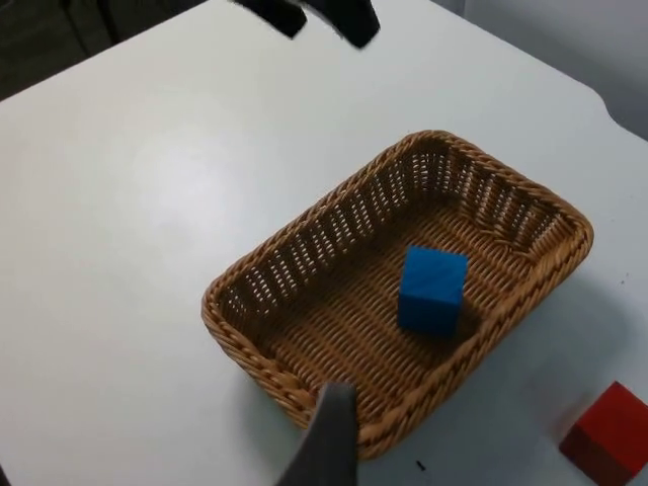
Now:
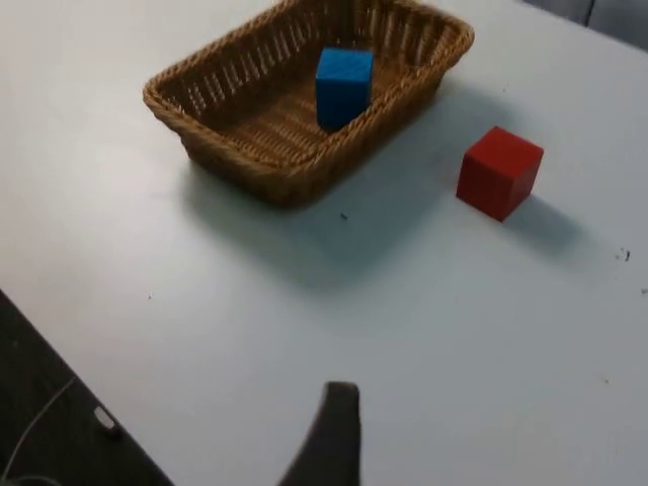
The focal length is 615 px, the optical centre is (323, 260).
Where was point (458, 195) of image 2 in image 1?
[561, 450]
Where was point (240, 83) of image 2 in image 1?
[313, 265]
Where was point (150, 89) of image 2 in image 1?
[209, 300]
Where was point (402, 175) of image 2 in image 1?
[493, 407]
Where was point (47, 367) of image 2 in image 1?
hidden
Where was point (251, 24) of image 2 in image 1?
[329, 200]
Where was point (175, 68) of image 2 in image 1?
[240, 266]
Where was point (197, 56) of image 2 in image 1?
[266, 247]
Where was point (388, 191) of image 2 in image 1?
[475, 431]
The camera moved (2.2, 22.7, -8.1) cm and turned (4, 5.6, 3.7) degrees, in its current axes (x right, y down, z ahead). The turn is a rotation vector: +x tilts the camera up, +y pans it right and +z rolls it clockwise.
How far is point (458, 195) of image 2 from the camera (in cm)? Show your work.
In image 1: (561, 450)
Lens distortion: small
Corrected for the turn = (561, 450) rotated by (-4, -5.6, -3.7) degrees = (512, 477)
Disparity in y = 477 − 195 = 282 px
Pixels from centre = 477 − 260 = 217 px
Depth = (focal length × move down − pixels from centre × move ahead) / disparity = (615 × 22.7 − 217 × (-8.1)) / 282 = (13960.5 − (-1757.7)) / 282 = 15718.2 / 282 = 55.7 cm
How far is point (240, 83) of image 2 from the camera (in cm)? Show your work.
In image 1: (313, 265)
Lens distortion: small
Corrected for the turn = (313, 265) rotated by (-4, -5.6, -3.7) degrees = (254, 311)
Disparity in y = 311 − 83 = 228 px
Pixels from centre = 311 − 260 = 51 px
Depth = (focal length × move down − pixels from centre × move ahead) / disparity = (615 × 22.7 − 51 × (-8.1)) / 228 = (13960.5 − (-413.1)) / 228 = 14373.6 / 228 = 63.0 cm
